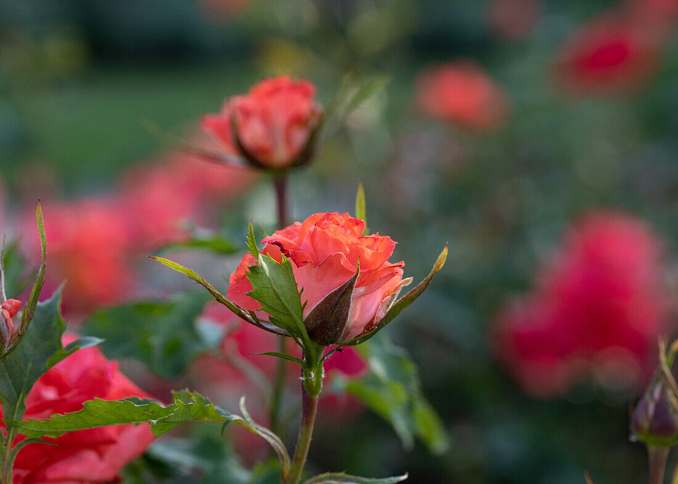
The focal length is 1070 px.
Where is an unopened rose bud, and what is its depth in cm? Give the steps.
Position in the image: (270, 123)
Opposite edges: (204, 130), (321, 114)
Size in pixels = sqrt((321 - 204)**2 + (130 - 114)**2) = 118 px
Physical size ~ 4.2 cm
Depth = focal length * physical size / size in pixels = 1070 * 4.2 / 118 = 38.1 cm
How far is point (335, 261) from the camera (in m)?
0.282
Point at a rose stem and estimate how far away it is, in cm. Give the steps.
Position in the image: (281, 340)
Opposite edges: (277, 434), (281, 172)
Size in pixels = sqrt((281 - 277)**2 + (434 - 172)**2) = 262 px
Physical size ~ 9.8 cm
Depth = focal length * physical size / size in pixels = 1070 * 9.8 / 262 = 40.0 cm
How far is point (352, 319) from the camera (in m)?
0.289
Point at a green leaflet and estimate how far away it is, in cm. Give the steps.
Position in the image: (153, 332)
Opposite edges: (84, 331), (198, 332)
Size in pixels = sqrt((198 - 84)**2 + (332 - 331)**2) = 114 px
Physical size ~ 4.1 cm
Depth = focal length * physical size / size in pixels = 1070 * 4.1 / 114 = 38.5 cm
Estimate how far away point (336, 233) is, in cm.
28.3
